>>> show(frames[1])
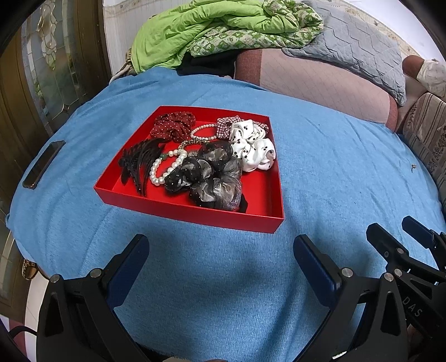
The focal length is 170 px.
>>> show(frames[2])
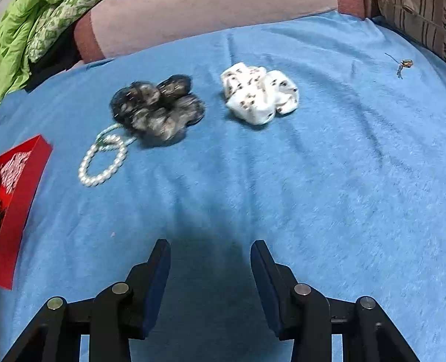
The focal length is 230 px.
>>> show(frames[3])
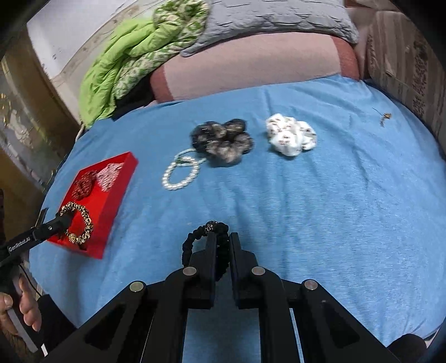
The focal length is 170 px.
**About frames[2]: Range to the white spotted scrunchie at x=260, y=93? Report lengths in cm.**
Depth: 20.3 centimetres.

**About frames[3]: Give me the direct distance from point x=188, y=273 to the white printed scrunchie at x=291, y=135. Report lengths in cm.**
roughly 22.5 centimetres

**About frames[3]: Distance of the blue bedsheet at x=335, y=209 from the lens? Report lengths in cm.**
Roughly 17.7 centimetres.

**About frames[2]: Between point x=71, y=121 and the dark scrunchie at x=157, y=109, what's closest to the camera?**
Pretty sure it's the dark scrunchie at x=157, y=109.

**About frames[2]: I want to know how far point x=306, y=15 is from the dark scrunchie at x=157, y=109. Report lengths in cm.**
Somewhere around 47.5 centimetres.

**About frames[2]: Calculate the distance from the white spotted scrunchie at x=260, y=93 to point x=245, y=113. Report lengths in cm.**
Straight line: 2.6 centimetres.

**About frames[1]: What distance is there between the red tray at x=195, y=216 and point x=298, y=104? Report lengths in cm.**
50.1 centimetres or so.

